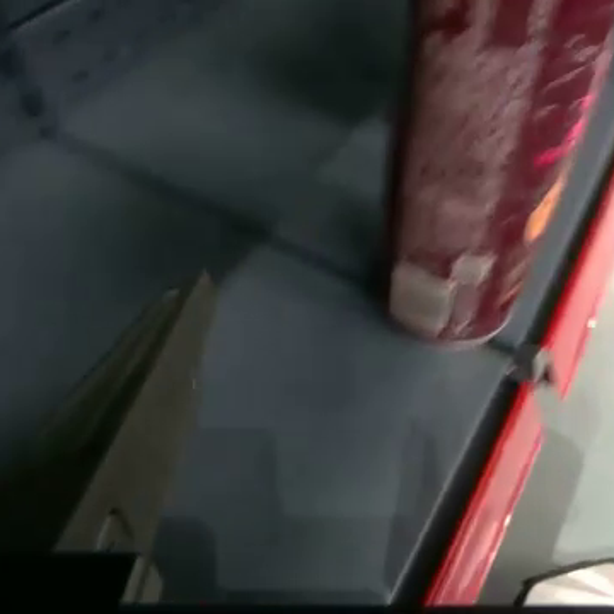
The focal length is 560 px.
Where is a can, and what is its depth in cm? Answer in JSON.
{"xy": [510, 58], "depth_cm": 14.3}
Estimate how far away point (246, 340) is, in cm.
25.0
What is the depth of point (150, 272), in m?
0.268
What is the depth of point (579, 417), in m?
1.308
